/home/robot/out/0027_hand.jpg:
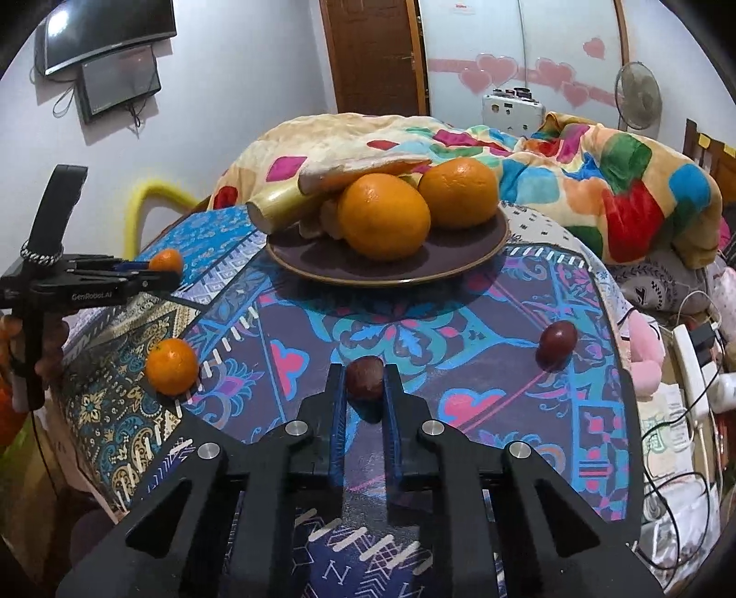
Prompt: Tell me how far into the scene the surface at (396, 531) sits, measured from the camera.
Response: approx. 7.8 centimetres

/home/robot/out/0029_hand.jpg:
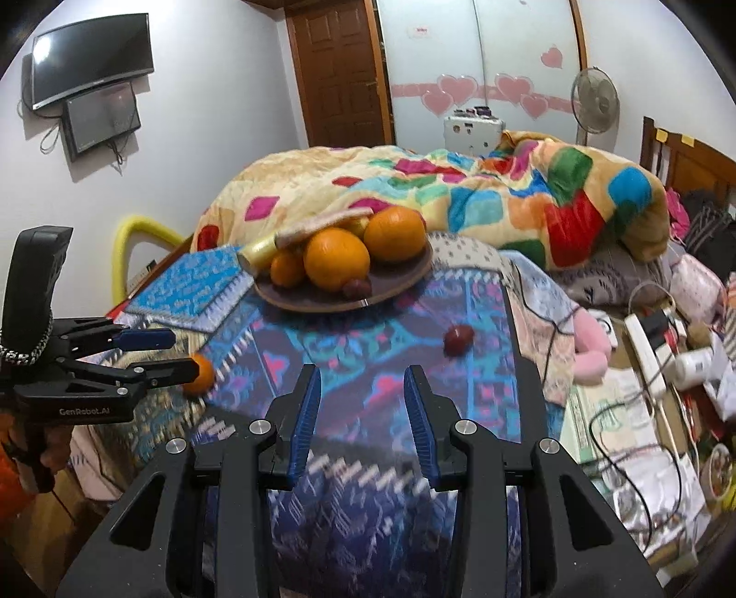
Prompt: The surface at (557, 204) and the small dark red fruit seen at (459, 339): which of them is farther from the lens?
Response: the surface at (557, 204)

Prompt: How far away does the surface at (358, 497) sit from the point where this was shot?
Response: approx. 13.0 centimetres

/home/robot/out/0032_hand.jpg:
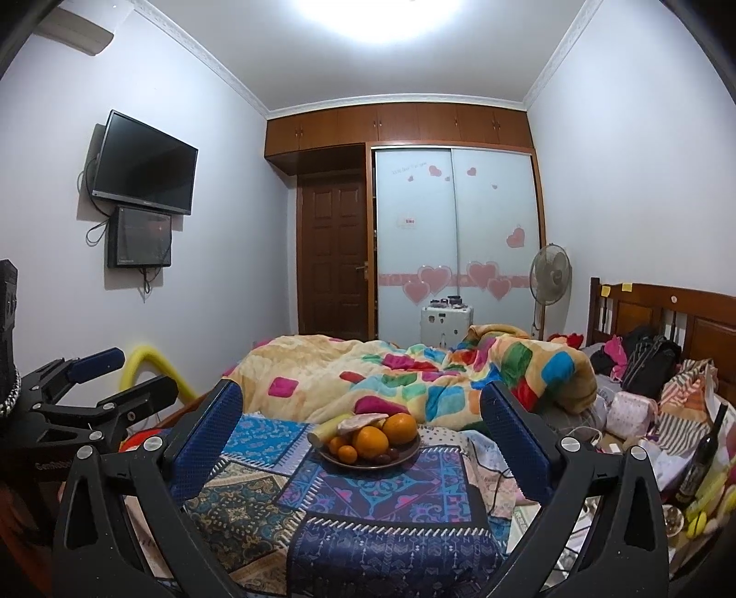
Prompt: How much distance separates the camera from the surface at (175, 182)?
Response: approx. 125.0 centimetres

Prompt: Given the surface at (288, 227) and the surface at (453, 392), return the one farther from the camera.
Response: the surface at (288, 227)

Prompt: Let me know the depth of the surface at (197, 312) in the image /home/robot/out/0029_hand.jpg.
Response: approx. 30.1 centimetres

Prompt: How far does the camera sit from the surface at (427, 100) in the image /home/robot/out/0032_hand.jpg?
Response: approx. 205.9 centimetres

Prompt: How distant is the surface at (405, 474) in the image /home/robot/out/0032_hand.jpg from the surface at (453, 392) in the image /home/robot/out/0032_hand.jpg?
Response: approx. 45.1 centimetres

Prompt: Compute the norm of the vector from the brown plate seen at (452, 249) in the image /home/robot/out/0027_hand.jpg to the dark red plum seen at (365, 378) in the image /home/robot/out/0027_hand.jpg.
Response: approx. 12.6 centimetres

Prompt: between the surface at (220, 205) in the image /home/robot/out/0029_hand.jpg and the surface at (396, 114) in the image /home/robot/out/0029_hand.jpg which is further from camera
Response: the surface at (396, 114) in the image /home/robot/out/0029_hand.jpg

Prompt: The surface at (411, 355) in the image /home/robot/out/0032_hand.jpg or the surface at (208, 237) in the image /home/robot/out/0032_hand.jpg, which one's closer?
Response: the surface at (411, 355) in the image /home/robot/out/0032_hand.jpg

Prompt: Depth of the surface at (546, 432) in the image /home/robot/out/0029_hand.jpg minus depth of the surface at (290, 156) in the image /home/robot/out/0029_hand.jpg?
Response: approx. -70.4 centimetres

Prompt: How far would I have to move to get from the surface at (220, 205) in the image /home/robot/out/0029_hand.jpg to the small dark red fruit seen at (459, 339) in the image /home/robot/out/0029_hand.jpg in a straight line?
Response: approx. 80.2 centimetres

